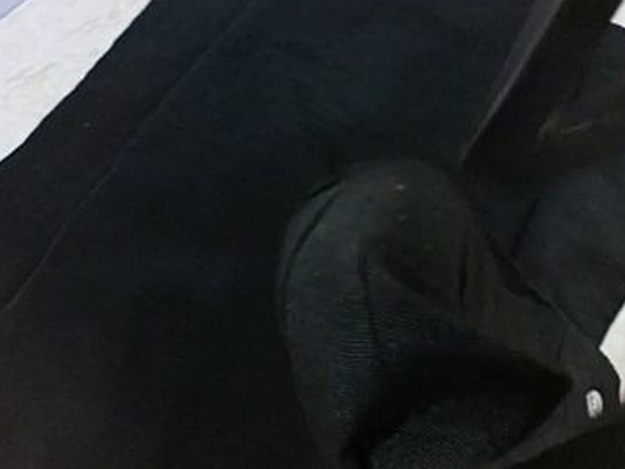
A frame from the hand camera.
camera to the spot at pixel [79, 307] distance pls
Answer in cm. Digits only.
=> 32
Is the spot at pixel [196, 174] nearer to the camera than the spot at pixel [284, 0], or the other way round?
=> spot at pixel [196, 174]
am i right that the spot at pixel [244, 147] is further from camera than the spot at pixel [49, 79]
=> nope
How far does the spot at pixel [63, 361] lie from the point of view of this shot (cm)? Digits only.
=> 31
